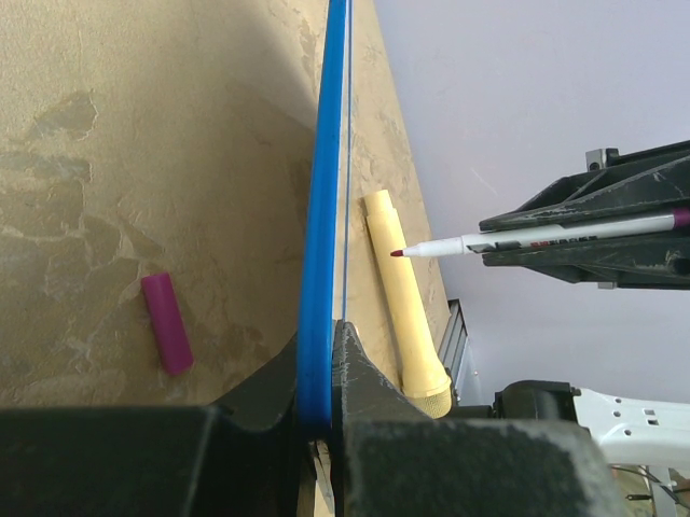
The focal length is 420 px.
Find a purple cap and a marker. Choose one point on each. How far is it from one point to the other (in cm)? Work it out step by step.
Purple cap: pixel (168, 327), depth ≈ 17.3 cm
Marker: pixel (674, 218), depth ≈ 18.1 cm
Gap across the image ≈ 22.2 cm
Depth gap = 18.1 - 17.3 = 0.8 cm
Straight-line distance = √(gap across the image² + depth gap²) = √(22.2² + 0.8²) = 22.2 cm
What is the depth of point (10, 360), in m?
0.126
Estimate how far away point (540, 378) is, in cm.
74.0
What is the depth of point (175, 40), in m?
0.216
